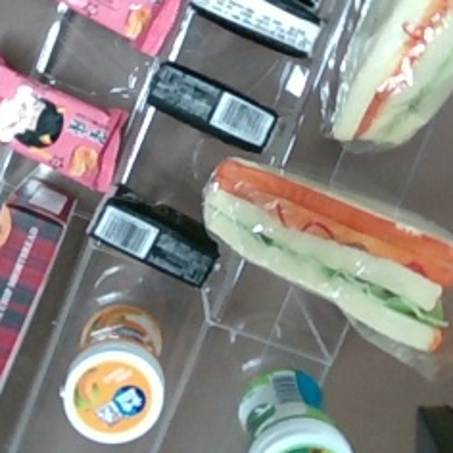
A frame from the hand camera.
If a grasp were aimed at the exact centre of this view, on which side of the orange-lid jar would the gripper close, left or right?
Right
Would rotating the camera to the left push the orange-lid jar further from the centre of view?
No
